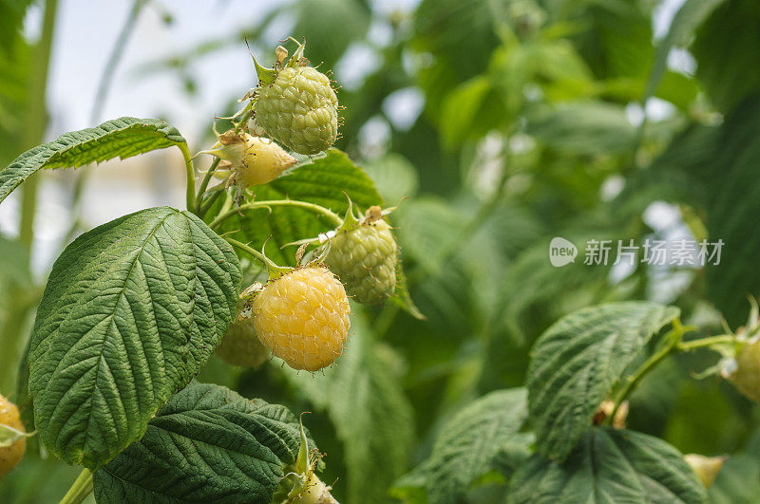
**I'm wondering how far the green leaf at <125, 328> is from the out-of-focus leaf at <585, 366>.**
Best guess: 12.7cm.

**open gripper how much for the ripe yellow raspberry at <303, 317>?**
2.0cm wide.

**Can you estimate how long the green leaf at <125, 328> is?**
My estimate is 5.2cm.

